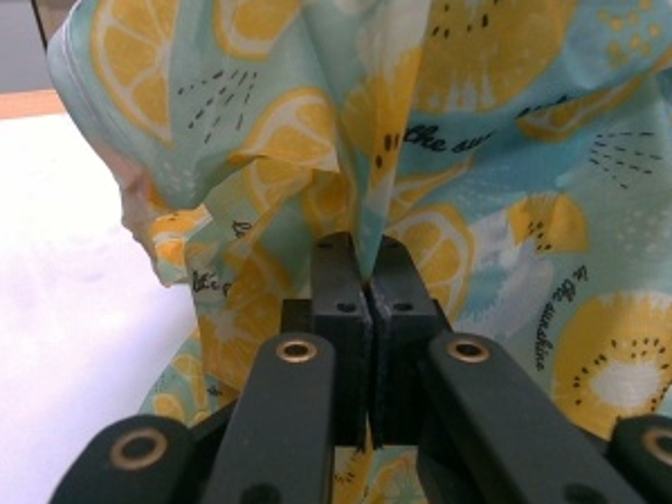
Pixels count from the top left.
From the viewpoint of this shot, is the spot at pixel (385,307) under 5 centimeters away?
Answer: Nope
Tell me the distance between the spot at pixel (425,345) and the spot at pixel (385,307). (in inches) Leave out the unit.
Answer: 0.3
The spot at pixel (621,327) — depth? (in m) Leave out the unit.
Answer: 0.134
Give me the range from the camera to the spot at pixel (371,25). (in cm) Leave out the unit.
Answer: 8.1
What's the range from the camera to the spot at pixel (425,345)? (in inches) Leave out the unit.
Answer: 3.1
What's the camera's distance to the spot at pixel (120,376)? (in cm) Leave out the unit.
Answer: 24.7
